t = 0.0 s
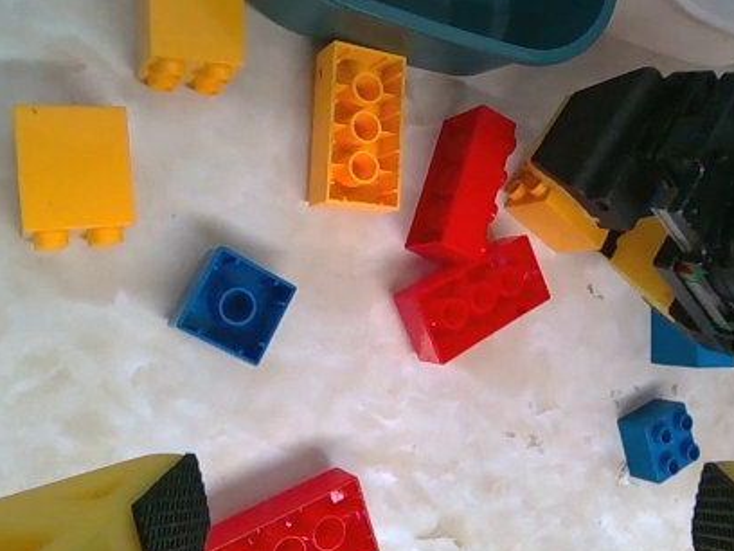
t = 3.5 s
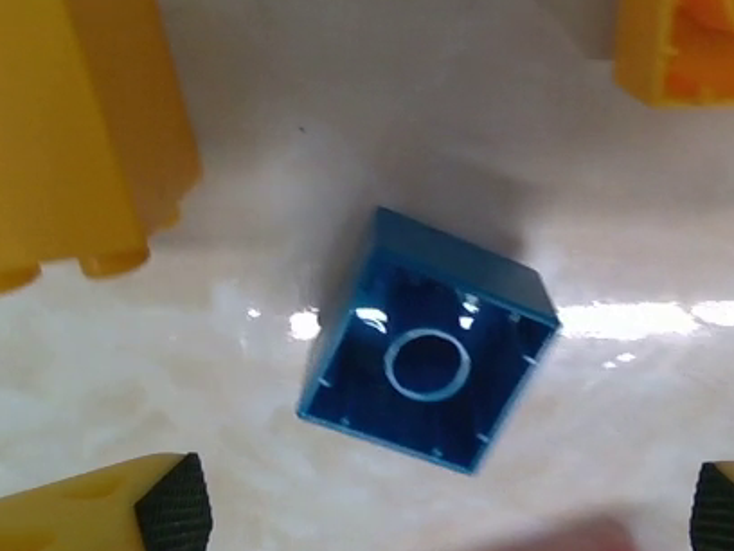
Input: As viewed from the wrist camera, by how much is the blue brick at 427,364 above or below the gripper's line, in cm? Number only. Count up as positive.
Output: 0.3
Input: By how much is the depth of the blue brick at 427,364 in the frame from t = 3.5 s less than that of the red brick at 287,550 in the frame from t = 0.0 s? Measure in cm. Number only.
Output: 13.8
